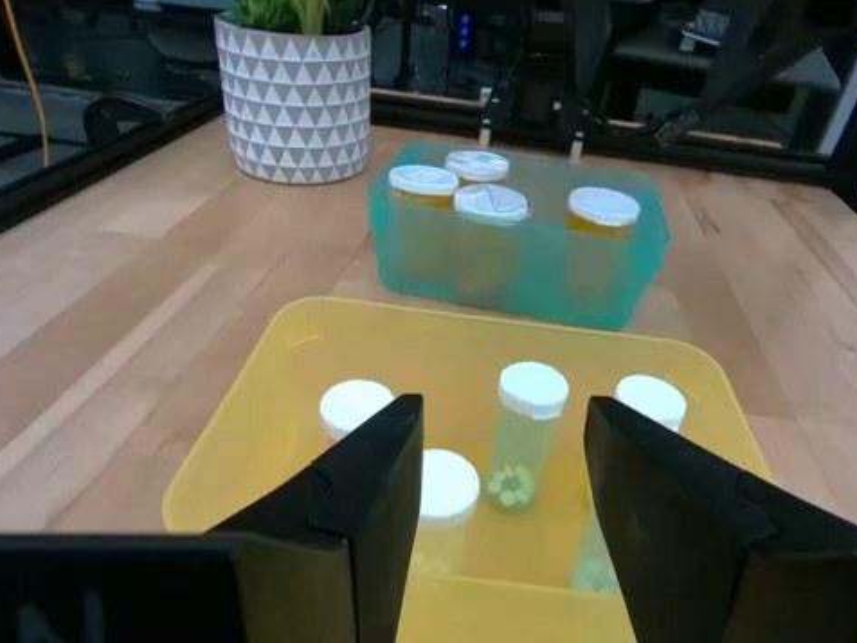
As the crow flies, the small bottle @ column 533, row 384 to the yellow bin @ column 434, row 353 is 55 mm.
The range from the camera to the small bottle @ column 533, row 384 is 227 mm.
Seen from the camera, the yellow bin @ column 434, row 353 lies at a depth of 264 mm.
